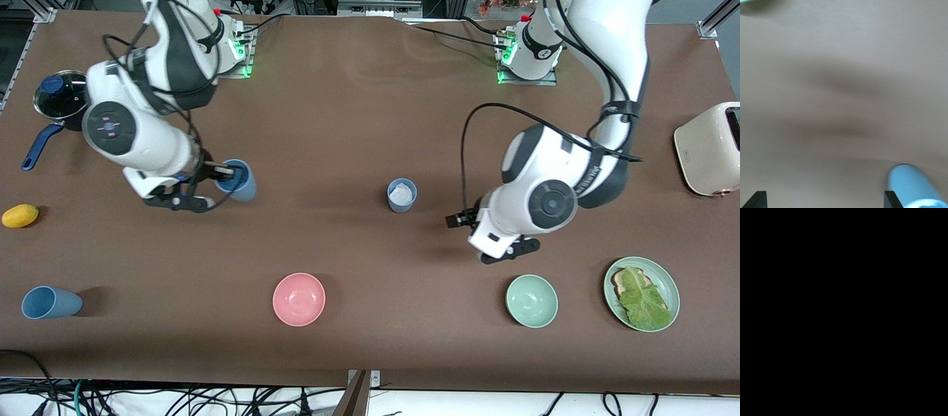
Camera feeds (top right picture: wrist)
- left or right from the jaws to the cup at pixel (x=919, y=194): right
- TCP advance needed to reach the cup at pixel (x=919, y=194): 0.115m
